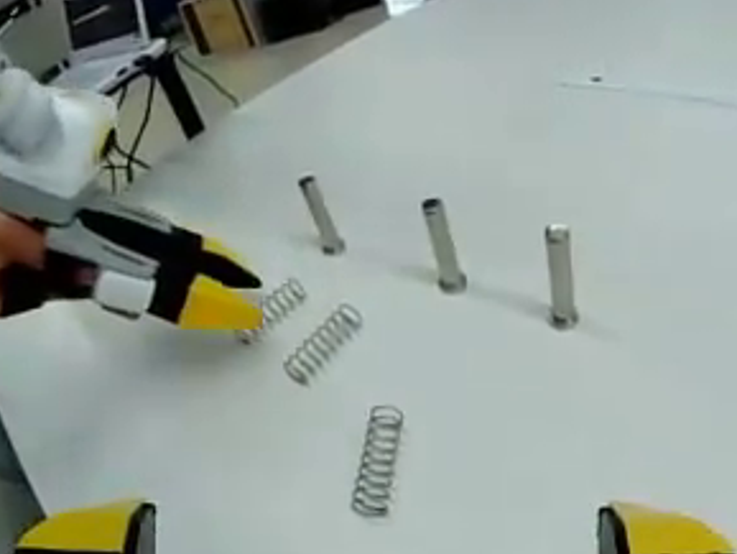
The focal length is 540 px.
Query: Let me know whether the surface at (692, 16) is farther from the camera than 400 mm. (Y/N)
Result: Y
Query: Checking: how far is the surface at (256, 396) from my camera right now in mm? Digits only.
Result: 298
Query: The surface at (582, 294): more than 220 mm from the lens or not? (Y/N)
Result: Y
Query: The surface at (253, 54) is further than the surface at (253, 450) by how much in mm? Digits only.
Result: 4129
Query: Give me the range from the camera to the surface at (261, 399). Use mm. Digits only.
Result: 295
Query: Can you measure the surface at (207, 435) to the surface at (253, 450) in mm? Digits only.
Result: 35
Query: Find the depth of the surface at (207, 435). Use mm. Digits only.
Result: 285
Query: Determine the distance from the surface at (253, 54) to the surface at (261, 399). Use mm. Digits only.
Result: 4667
